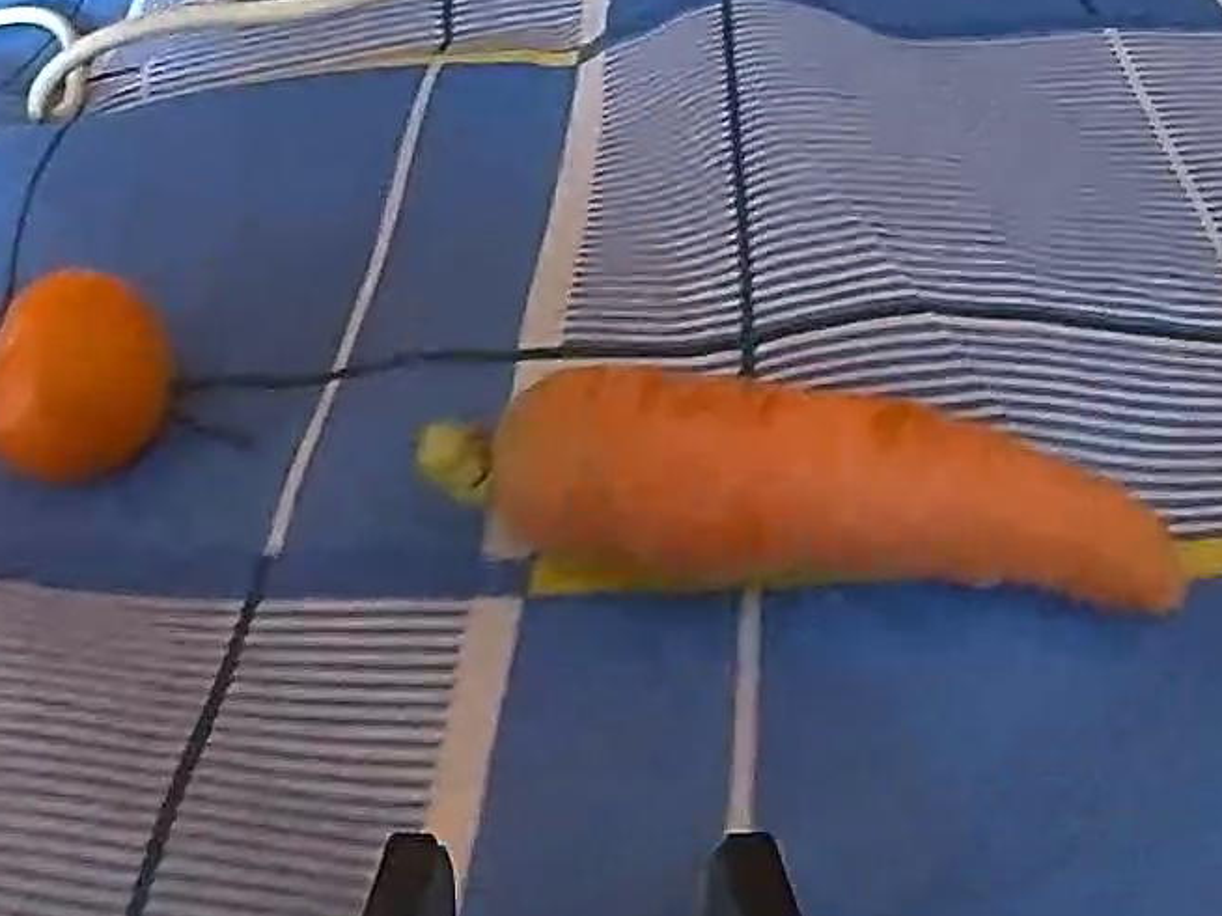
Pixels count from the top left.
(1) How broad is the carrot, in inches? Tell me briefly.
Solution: About 1.0 in.
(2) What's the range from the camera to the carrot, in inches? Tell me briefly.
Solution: About 5.9 in.
